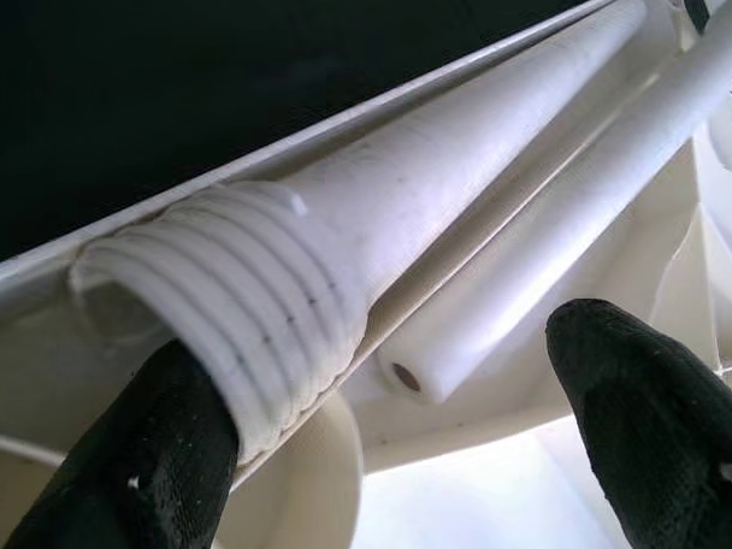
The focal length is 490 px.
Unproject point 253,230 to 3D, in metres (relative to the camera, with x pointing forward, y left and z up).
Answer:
(0.078, 0.018, 0.007)

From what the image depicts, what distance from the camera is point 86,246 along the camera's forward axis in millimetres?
78

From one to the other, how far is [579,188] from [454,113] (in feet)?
0.178

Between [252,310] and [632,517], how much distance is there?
0.064m

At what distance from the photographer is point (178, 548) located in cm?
6.9

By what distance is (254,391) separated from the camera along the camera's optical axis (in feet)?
0.246

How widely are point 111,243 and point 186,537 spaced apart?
4.5 cm

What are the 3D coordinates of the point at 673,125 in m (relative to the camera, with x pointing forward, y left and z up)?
(0.179, -0.114, 0.055)

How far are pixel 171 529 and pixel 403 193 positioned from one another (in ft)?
0.243

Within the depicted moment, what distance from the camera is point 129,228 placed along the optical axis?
7.9 centimetres

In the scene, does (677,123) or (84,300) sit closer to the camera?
(84,300)

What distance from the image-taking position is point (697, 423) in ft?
0.214

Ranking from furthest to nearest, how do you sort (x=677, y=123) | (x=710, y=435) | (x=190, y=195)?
(x=677, y=123) → (x=190, y=195) → (x=710, y=435)

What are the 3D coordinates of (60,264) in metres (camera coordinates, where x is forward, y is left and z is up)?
(0.084, 0.053, 0.002)

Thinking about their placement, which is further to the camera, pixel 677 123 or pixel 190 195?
pixel 677 123

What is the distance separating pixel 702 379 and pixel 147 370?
8.1 cm

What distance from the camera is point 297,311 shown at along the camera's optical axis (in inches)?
3.09

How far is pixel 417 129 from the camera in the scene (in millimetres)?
124

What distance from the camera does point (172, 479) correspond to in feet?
0.217

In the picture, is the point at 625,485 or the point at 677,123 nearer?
the point at 625,485

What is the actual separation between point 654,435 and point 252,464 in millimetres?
69

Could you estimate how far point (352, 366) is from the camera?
4.09 inches

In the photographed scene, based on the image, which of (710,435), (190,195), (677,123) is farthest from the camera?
(677,123)
